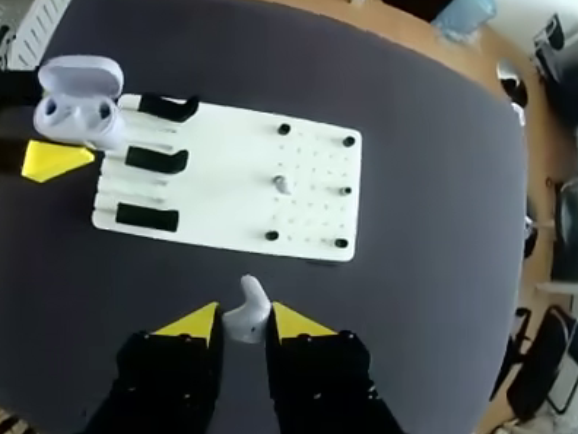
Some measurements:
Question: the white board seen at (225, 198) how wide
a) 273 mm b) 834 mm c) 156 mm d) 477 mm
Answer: c

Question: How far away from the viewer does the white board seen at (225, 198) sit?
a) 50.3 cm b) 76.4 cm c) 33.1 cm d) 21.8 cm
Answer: c

